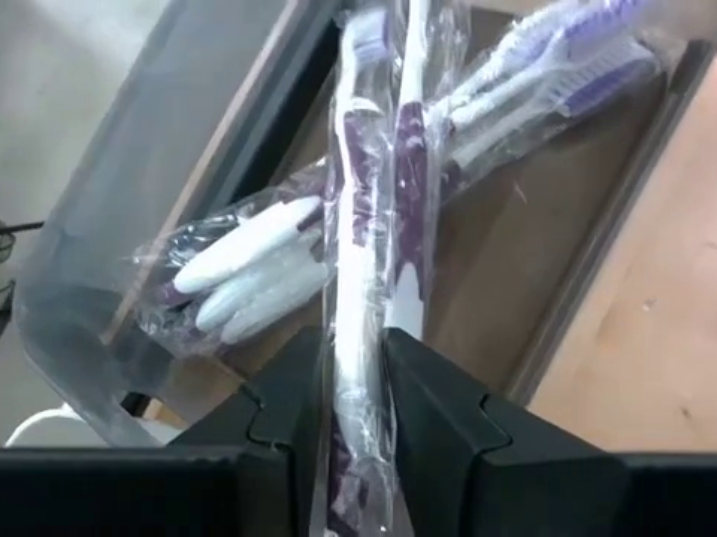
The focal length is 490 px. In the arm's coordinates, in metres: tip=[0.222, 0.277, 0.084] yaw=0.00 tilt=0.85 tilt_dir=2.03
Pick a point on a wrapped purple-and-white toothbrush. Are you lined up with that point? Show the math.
Wrapped purple-and-white toothbrush: pixel (357, 255)
Spot straight below the gripper: (357, 357)
Gap right in the picture ~ 0.004 m
Gap up in the picture ~ 0.021 m
Picture right, in the arm's axes = (cos(yaw), sin(yaw)) = (cos(0.00), sin(0.00)) = (1.000, 0.000)
Picture up, in the arm's axes = (-sin(yaw), cos(yaw)) = (0.000, 1.000)
Move = gap right * picture right + gap up * picture up = 0.004 * (1.000, 0.000) + 0.021 * (0.000, 1.000) = (0.004, 0.021) m
Target = tip + move = (0.222, 0.277) + (0.004, 0.021) = (0.226, 0.298) m
Distance to move = sqrt(0.004**2 + 0.021**2) = 0.021 m
Lined up (within 0.02 m)? 0.021 >= 0.02, so no
